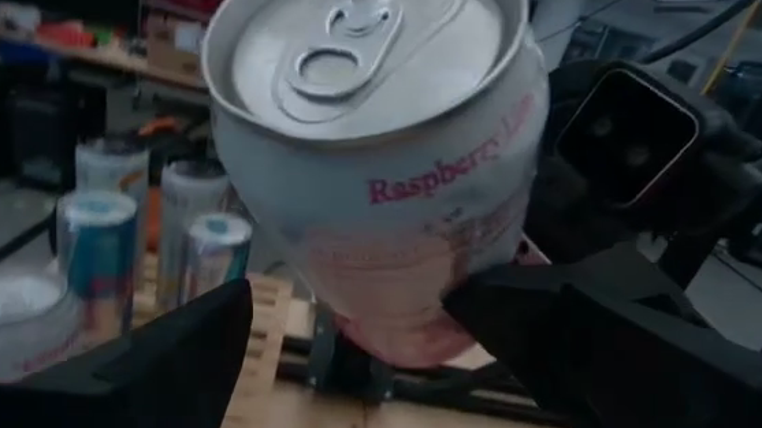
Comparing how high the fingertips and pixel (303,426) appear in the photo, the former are higher.
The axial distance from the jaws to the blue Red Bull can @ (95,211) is 22 cm.
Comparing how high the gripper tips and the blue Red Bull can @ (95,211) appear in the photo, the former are lower.
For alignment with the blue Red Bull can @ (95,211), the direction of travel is left.
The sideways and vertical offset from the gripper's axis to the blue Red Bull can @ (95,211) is 22 cm to the left and 5 cm down.
